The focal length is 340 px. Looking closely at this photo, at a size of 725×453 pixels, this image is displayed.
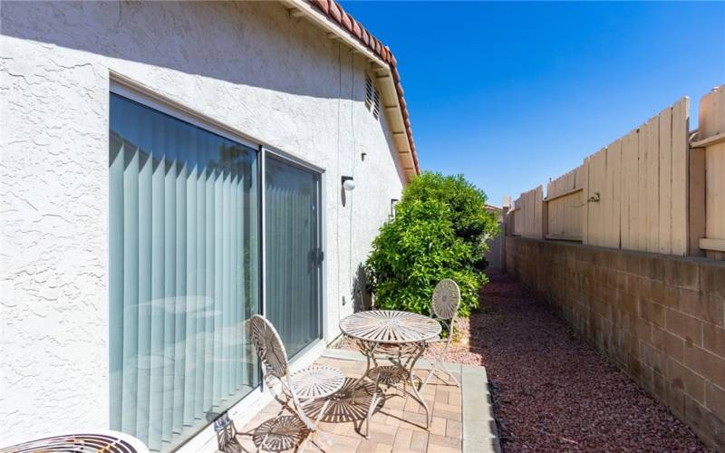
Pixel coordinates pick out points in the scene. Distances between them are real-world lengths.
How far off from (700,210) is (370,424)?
4117 mm

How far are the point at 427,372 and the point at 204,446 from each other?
2832 mm

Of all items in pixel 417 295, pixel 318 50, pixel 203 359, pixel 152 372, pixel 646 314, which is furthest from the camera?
pixel 417 295

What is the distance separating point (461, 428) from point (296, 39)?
4.96 m

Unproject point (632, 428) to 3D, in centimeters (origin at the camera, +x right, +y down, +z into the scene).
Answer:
(278, 209, 352)

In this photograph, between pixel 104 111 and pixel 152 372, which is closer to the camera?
pixel 104 111

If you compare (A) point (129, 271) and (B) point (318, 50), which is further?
(B) point (318, 50)

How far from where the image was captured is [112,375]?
2.22 metres

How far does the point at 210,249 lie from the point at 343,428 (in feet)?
7.09

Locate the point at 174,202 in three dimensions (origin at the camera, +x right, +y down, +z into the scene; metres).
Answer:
(-1.50, -0.19, 2.71)

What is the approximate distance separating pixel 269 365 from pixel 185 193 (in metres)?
1.56

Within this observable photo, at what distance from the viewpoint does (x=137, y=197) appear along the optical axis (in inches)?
94.5

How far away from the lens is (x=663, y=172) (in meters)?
4.16

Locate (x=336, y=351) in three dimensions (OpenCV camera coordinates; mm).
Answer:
(-407, 1966, 5383)

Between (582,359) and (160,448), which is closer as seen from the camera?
(160,448)

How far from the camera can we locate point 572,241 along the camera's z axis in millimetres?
7871

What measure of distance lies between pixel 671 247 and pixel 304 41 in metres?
5.28

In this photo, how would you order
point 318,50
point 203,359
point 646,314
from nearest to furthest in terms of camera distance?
point 203,359 < point 646,314 < point 318,50

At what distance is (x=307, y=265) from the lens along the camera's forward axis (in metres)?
4.98

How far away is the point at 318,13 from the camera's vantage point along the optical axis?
4.23m

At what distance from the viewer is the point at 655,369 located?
4.02 metres

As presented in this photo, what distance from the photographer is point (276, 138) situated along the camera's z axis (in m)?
3.99

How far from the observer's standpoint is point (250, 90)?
3.51 metres
